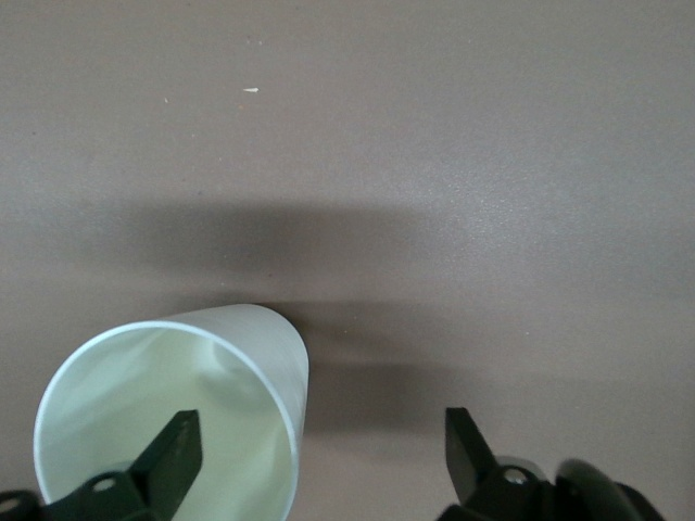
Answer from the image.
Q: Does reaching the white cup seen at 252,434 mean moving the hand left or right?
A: left
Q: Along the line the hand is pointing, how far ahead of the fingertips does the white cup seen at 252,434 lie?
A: 1.5 centimeters
